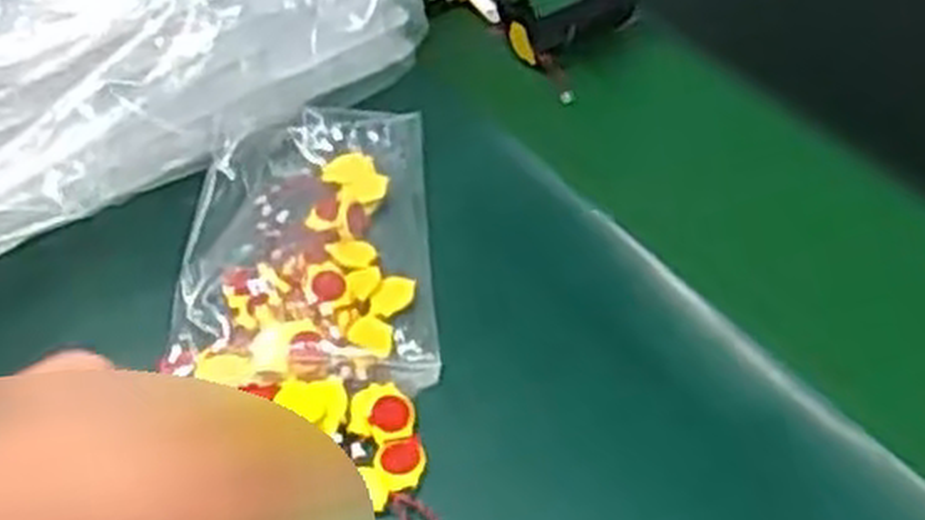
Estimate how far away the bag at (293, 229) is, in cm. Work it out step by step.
Edge pixels: (303, 111), (303, 375)
True size ≈ 12.3 cm
Size in pixels = 375 − 111 = 264 px
Focal length ≈ 1160 px
Distance = focal length × true size / size in pixels = 1160 × 12.3 / 264 = 54.0 cm
